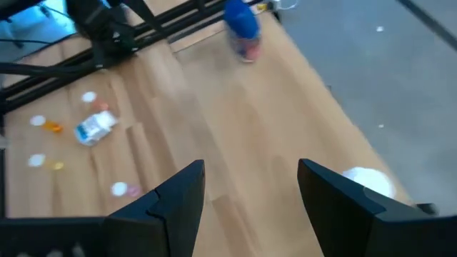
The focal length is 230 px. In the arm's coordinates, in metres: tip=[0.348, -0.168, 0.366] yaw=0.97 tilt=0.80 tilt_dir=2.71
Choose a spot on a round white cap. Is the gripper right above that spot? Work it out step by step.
Round white cap: pixel (370, 178)
Where the gripper would land: (269, 210)
Error right in the image ≈ 0.103 m
Error up in the image ≈ 0.022 m
Image right, in the arm's axes = (cos(yaw), sin(yaw)) = (cos(0.97), sin(0.97)) = (0.565, 0.825)
Image up, in the arm's axes = (-sin(yaw), cos(yaw)) = (-0.825, 0.565)
Move = error right · image right + error up · image up = 0.103 · (0.565, 0.825) + 0.022 · (-0.825, 0.565) = (0.040, 0.097) m
Target = tip + move = (0.348, -0.168) + (0.040, 0.097) = (0.388, -0.071) m
Distance to move = √(0.040² + 0.097²) = 0.105 m
Lined up (within 0.02 m)? 0.105 ≥ 0.02, so no
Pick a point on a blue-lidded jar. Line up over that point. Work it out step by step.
Blue-lidded jar: pixel (243, 28)
Where the gripper would land: (269, 210)
Error right in the image ≈ -0.019 m
Error up in the image ≈ 0.239 m
Image right, in the arm's axes = (cos(yaw), sin(yaw)) = (cos(0.97), sin(0.97)) = (0.565, 0.825)
Image up, in the arm's axes = (-sin(yaw), cos(yaw)) = (-0.825, 0.565)
Move = error right · image right + error up · image up = -0.019 · (0.565, 0.825) + 0.239 · (-0.825, 0.565) = (-0.208, 0.119) m
Target = tip + move = (0.348, -0.168) + (-0.208, 0.119) = (0.140, -0.049) m
Distance to move = √((-0.208)² + 0.119²) = 0.240 m
Lined up before the move (within 0.02 m)? 0.240 ≥ 0.02, so no
